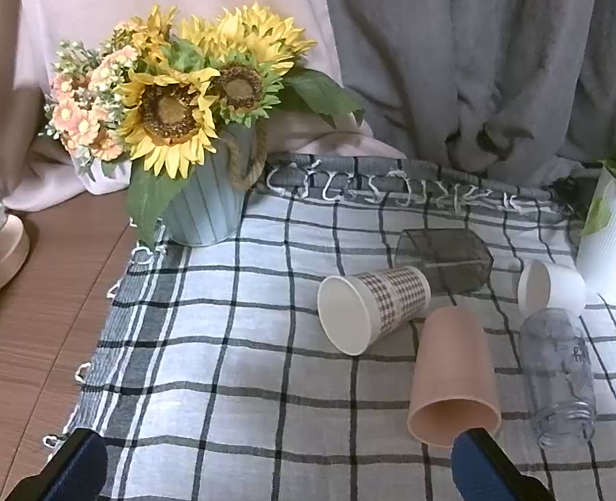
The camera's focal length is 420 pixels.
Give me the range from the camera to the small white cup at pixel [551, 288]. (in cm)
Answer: approx. 38.8 cm
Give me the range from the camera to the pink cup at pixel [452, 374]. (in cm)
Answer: approx. 29.2 cm
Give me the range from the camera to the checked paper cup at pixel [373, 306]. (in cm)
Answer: approx. 35.3 cm
